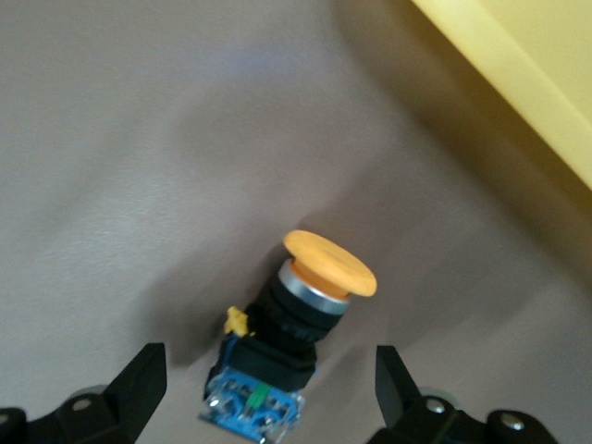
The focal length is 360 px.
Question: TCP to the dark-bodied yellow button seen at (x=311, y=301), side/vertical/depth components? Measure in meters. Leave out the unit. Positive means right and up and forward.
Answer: [0.015, 0.036, -0.031]

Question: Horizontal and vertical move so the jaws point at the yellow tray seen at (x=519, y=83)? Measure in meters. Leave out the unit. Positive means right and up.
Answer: [0.083, 0.111]

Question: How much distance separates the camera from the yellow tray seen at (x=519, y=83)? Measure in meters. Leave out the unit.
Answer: 0.117

